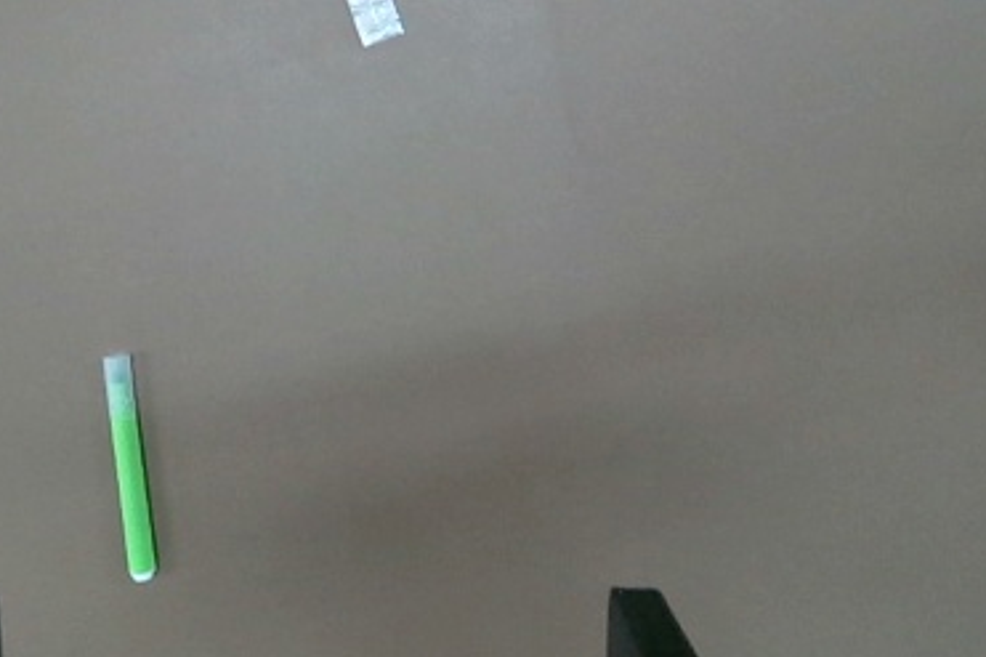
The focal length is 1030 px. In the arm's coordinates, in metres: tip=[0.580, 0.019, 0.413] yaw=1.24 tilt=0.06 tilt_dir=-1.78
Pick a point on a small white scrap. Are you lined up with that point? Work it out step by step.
Small white scrap: pixel (373, 9)
Where the gripper would land: (397, 260)
Offset right in the image ≈ -0.010 m
Offset up in the image ≈ 0.140 m
Image right, in the arm's axes = (cos(yaw), sin(yaw)) = (cos(1.24), sin(1.24)) = (0.325, 0.946)
Image up, in the arm's axes = (-sin(yaw), cos(yaw)) = (-0.946, 0.325)
Move = offset right · image right + offset up · image up = -0.010 · (0.325, 0.946) + 0.140 · (-0.946, 0.325) = (-0.136, 0.036) m
Goal = tip + move = (0.580, 0.019) + (-0.136, 0.036) = (0.444, 0.055) m
Distance to move = √((-0.136)² + 0.036²) = 0.141 m
Lined up (within 0.02 m)? 0.141 ≥ 0.02, so no
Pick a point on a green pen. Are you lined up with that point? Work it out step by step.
Green pen: pixel (118, 368)
Where the gripper would land: (397, 260)
Offset right in the image ≈ -0.161 m
Offset up in the image ≈ -0.058 m
Image right, in the arm's axes = (cos(yaw), sin(yaw)) = (cos(1.24), sin(1.24)) = (0.325, 0.946)
Image up, in the arm's axes = (-sin(yaw), cos(yaw)) = (-0.946, 0.325)
Move = offset right · image right + offset up · image up = -0.161 · (0.325, 0.946) + (-0.058) · (-0.946, 0.325) = (0.003, -0.171) m
Goal = tip + move = (0.580, 0.019) + (0.003, -0.171) = (0.583, -0.152) m
Distance to move = √(0.003² + (-0.171)²) = 0.171 m
Lined up (within 0.02 m)? 0.171 ≥ 0.02, so no
